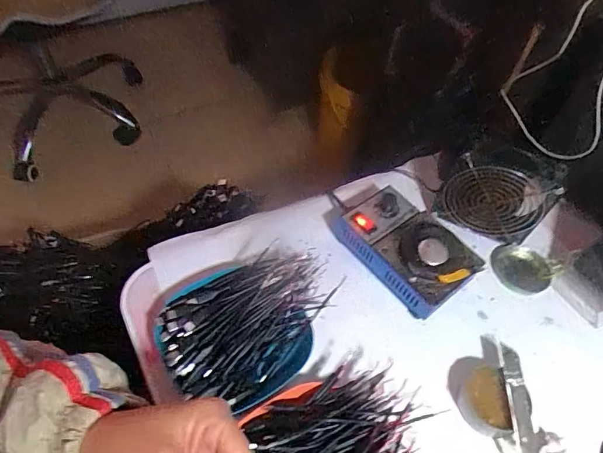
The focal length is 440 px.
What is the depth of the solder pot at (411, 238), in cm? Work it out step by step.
Opposite edges: (330, 194), (441, 305)
Physical size ≈ 18.4 cm
Apparent size = sqrt((441 - 330)^2 + (305 - 194)^2) = 157 px
Distance = focal length * physical size / apparent size = 440 * 18.4 / 157 = 51.6 cm
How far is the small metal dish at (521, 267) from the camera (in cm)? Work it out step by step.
Opposite edges: (491, 269), (551, 269)
Physical size ≈ 7.5 cm
Apparent size = 551 - 491 = 60 px
Distance = focal length * physical size / apparent size = 440 * 7.5 / 60 = 55.0 cm
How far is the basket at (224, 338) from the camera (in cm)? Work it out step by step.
Opposite edges: (167, 374), (304, 309)
Physical size ≈ 15.2 cm
Apparent size = sqrt((304 - 167)^2 + (374 - 309)^2) = 152 px
Distance = focal length * physical size / apparent size = 440 * 15.2 / 152 = 44.0 cm
